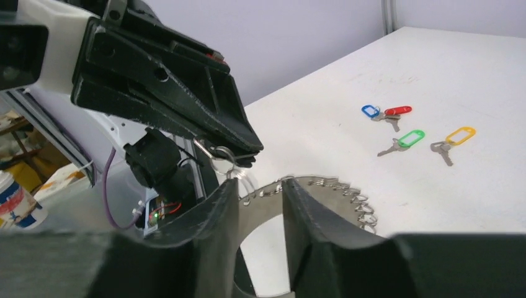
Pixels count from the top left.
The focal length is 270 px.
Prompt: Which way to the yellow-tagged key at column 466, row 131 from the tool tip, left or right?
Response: right

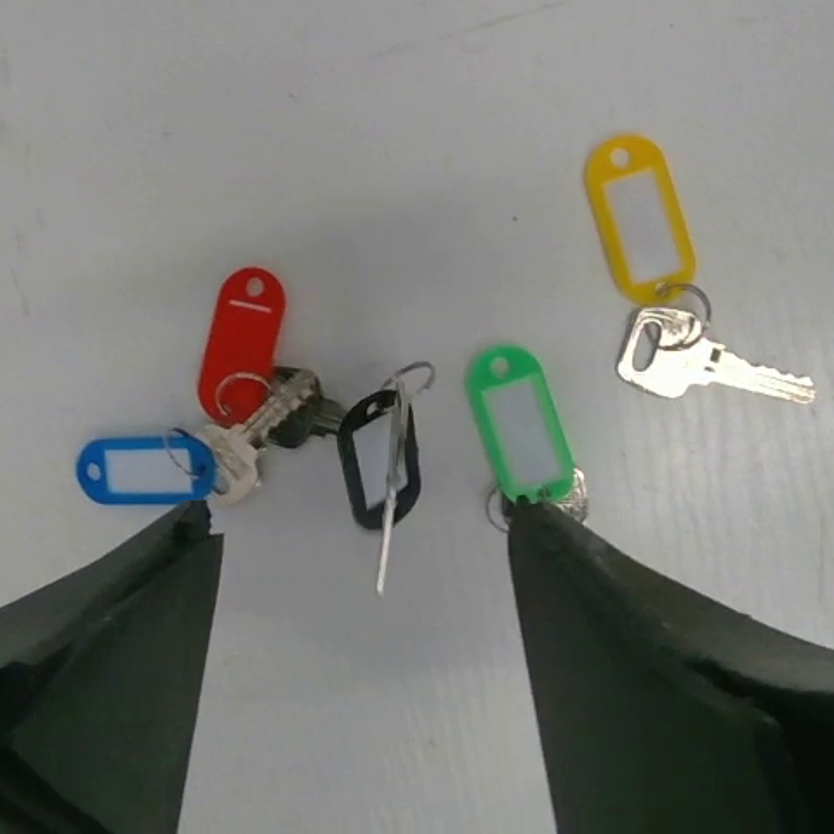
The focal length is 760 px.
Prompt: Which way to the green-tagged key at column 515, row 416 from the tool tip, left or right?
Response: right

